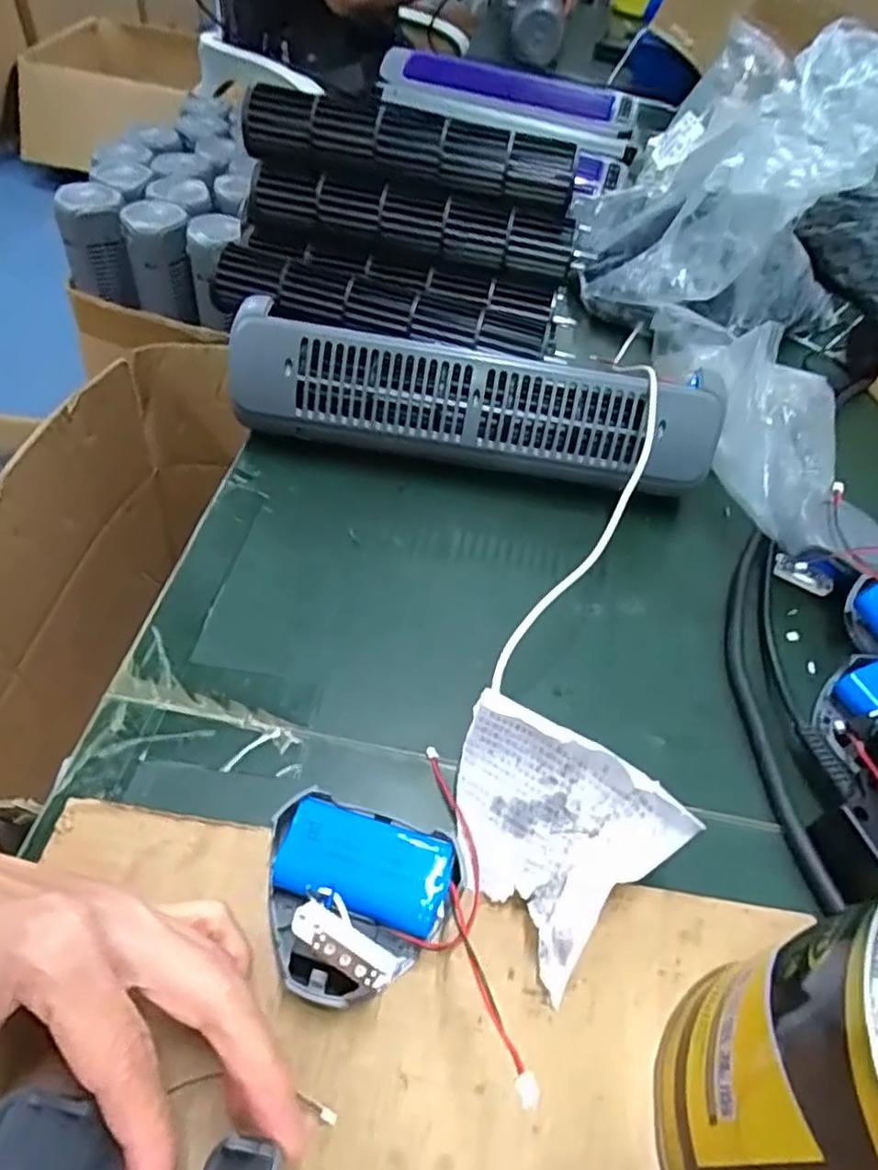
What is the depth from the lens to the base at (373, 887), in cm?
26.8
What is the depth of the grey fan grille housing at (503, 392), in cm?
44.8
